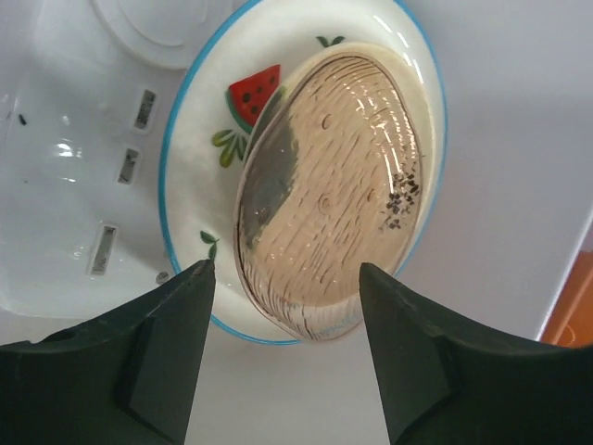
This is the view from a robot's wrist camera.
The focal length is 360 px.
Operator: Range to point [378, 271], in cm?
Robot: 12.8
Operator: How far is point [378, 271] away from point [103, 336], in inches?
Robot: 3.5
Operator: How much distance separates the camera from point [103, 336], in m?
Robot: 0.073
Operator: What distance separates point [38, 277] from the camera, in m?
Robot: 0.186
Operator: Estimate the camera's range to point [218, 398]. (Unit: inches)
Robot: 8.1
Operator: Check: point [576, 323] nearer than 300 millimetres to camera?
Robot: nope
